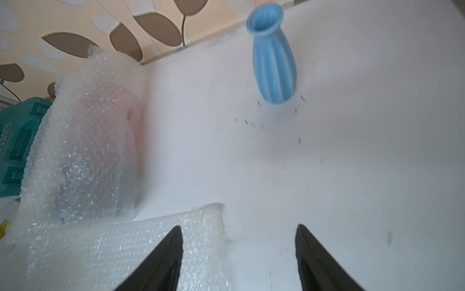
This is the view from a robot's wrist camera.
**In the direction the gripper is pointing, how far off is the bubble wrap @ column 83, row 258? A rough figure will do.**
Still 121 mm.

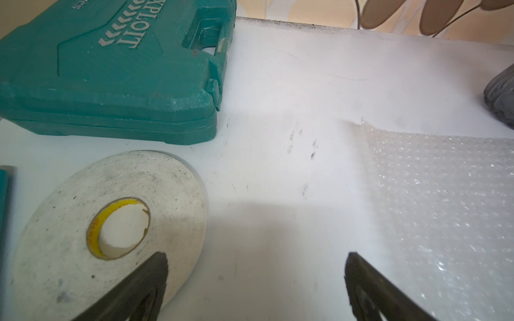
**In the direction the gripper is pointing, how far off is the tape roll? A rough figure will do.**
Still 8 mm.

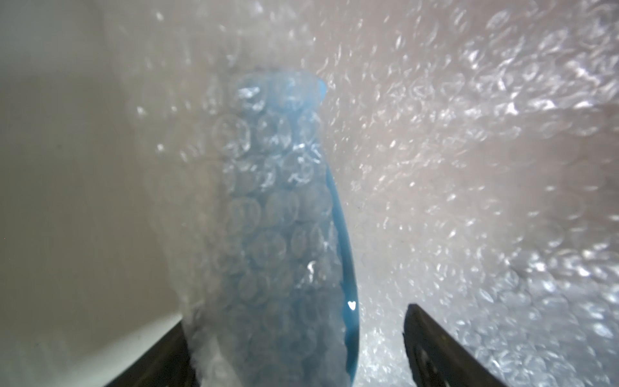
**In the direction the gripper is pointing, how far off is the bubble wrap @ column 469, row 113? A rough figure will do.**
Still 30 mm.

